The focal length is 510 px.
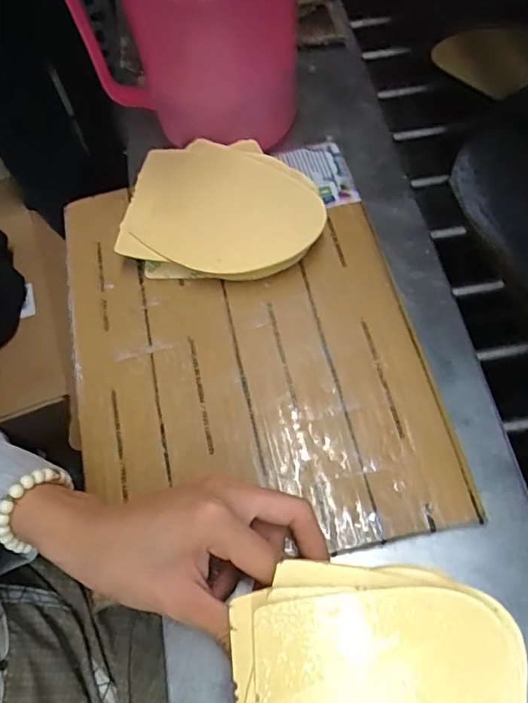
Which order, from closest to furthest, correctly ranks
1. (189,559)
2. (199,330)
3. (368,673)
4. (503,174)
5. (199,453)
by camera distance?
(368,673) < (189,559) < (199,453) < (199,330) < (503,174)

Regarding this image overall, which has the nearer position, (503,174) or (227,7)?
(227,7)

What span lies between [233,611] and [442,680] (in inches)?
3.76

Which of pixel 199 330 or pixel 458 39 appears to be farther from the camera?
pixel 458 39

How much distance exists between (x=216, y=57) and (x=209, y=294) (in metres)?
0.173

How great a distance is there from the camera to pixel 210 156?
43.3 cm

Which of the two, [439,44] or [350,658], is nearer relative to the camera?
[350,658]

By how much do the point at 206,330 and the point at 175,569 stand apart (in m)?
0.182

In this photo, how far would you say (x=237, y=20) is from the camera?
1.257ft

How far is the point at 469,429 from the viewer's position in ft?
1.103

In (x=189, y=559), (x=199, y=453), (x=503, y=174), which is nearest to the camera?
(x=189, y=559)

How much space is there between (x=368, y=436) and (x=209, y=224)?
0.643 feet

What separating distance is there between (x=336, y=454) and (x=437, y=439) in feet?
0.216

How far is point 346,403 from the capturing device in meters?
0.341

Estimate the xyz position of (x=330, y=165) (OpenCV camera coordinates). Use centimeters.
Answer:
(5.7, -15.3, 45.3)

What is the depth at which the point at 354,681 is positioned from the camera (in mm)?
205

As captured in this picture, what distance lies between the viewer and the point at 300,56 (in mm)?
524

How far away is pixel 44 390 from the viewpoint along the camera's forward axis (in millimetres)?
608

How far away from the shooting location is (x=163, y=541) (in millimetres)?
247

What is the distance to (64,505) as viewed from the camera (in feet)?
0.914

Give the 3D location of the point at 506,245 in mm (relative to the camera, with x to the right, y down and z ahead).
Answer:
(207, -87, 450)

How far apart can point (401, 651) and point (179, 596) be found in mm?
108

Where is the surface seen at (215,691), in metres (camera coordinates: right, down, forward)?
(-0.028, 0.195, 0.272)
